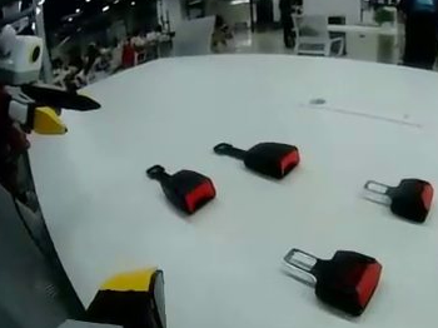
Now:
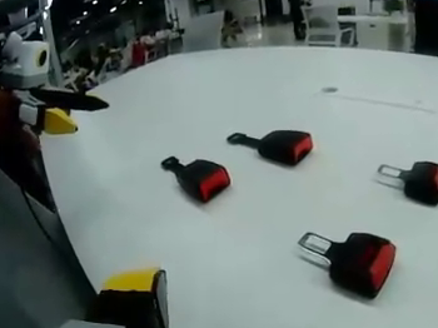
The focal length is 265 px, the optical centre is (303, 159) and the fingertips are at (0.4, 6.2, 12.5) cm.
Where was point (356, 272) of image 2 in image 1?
[342, 290]
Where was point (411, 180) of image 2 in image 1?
[397, 197]
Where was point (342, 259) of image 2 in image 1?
[327, 277]
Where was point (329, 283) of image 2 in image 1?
[315, 300]
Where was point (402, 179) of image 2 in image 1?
[389, 196]
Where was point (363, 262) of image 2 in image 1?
[349, 280]
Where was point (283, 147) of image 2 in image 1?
[269, 159]
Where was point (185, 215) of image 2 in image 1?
[170, 226]
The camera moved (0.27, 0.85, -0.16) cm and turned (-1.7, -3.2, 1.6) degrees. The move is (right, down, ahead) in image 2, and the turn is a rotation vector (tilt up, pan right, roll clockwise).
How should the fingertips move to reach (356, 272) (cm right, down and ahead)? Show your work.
In image 1: (342, 290)
Lens distortion: too large to triangulate
Depth: about 20.1 cm
Right of the camera: about 4.3 cm
Down from the camera: about 9.3 cm
From the fingertips = (right, down, depth) - fingertips = (4.3, 9.3, 20.1) - (0.4, 6.2, 12.5) = (3.9, 3.1, 7.6) cm
If I closed now, would that point be between the fingertips? no
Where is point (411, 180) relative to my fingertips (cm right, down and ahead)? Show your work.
In image 1: (397, 197)
Lens distortion: small
Without the rotation = (397, 197) rotated by (1.7, 3.2, -1.6) degrees = (415, 187)
Disparity in y = 187 - 180 = 7 px, too small to triangulate
Depth: about 29.5 cm
Right of the camera: about 12.7 cm
Down from the camera: about 2.6 cm
From the fingertips = (right, down, depth) - fingertips = (12.7, 2.6, 29.5) - (0.4, 6.2, 12.5) = (12.3, -3.6, 17.0) cm
If I closed now, would that point be between the fingertips? no
